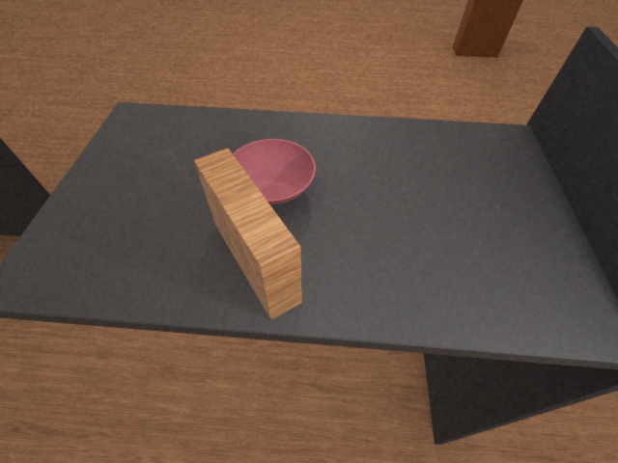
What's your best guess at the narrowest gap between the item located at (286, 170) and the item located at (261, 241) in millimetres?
5 millimetres
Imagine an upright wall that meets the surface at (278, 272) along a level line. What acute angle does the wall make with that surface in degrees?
0°
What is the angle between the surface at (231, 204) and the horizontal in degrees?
0°
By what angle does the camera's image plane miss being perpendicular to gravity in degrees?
37°
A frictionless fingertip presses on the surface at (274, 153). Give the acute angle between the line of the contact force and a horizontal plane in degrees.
43°
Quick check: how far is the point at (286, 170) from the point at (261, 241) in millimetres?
306 millimetres
